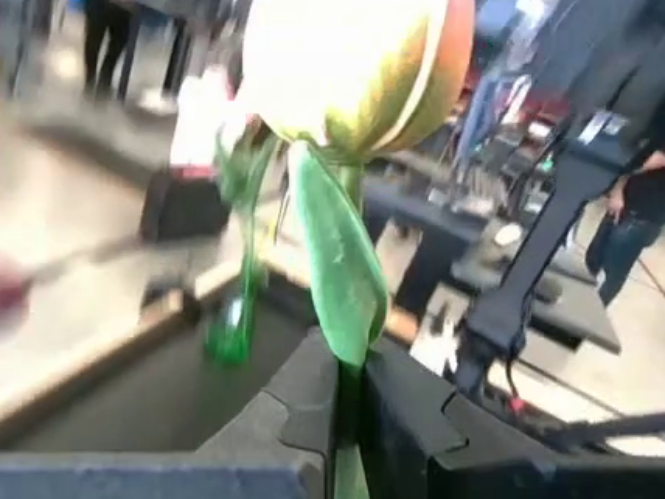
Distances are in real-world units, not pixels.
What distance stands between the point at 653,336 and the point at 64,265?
396.8cm

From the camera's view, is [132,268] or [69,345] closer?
[69,345]

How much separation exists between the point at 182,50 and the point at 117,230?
2.47 m

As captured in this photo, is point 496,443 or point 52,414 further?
point 52,414

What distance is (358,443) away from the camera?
0.303 ft

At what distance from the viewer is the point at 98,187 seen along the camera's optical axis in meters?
2.78

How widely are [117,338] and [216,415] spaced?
14.6 centimetres

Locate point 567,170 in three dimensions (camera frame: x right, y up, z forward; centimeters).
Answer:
(25.8, 8.7, 57.3)

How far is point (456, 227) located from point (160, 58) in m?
4.22

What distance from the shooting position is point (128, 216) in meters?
2.61

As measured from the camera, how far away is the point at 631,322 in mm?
3950

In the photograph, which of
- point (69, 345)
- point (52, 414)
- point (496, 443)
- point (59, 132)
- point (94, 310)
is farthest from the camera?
point (59, 132)

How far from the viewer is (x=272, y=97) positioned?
0.09m

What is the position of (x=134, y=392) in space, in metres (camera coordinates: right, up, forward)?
(-0.208, -0.150, 0.511)

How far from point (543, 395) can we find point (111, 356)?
631 millimetres

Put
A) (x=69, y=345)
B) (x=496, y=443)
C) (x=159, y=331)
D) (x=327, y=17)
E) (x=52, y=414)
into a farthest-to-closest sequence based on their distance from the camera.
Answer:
(x=69, y=345)
(x=159, y=331)
(x=52, y=414)
(x=327, y=17)
(x=496, y=443)

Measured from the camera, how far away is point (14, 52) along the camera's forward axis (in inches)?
146.55

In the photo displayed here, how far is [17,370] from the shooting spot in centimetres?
148.4

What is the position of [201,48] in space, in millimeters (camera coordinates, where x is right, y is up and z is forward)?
(-1155, 1754, 4367)

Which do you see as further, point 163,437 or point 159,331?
point 159,331

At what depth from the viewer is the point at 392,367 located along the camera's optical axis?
0.275 feet

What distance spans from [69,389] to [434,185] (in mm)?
898

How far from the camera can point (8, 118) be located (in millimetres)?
3171
